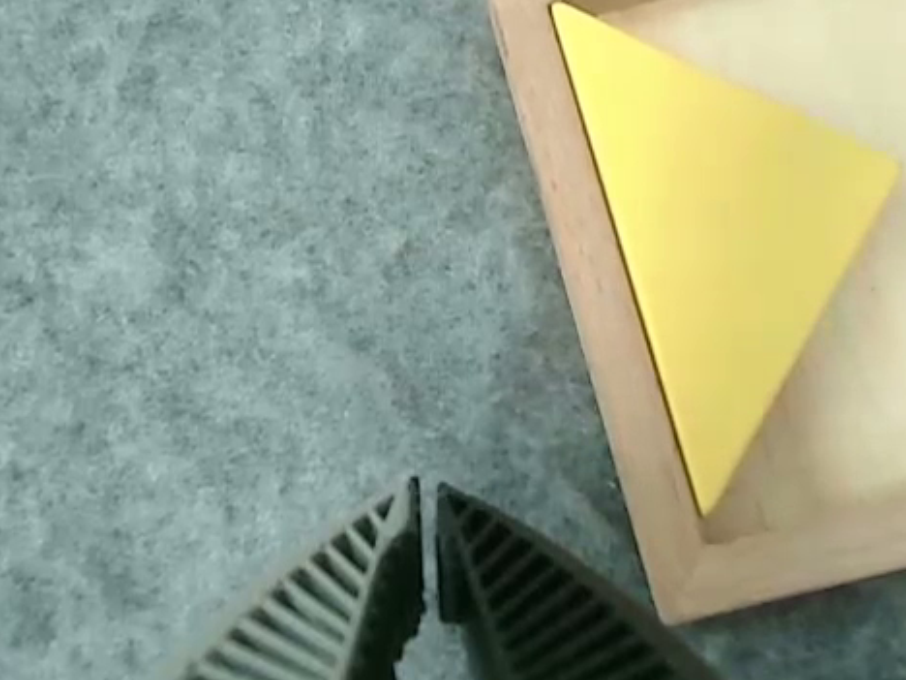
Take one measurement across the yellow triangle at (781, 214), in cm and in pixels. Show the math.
True size ~ 4.4 cm
Opposite edges: (625, 261), (896, 180)
Size in pixels = sqrt((896 - 625)**2 + (261 - 180)**2) = 283 px
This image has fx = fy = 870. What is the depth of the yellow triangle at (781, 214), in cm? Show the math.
Distance = focal length * true size / size in pixels = 870 * 4.4 / 283 = 13.5 cm
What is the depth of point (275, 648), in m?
0.09
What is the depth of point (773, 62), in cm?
14.9
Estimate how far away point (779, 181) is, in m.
0.14
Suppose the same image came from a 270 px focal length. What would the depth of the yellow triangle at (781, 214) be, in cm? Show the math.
Distance = focal length * true size / size in pixels = 270 * 4.4 / 283 = 4.2 cm
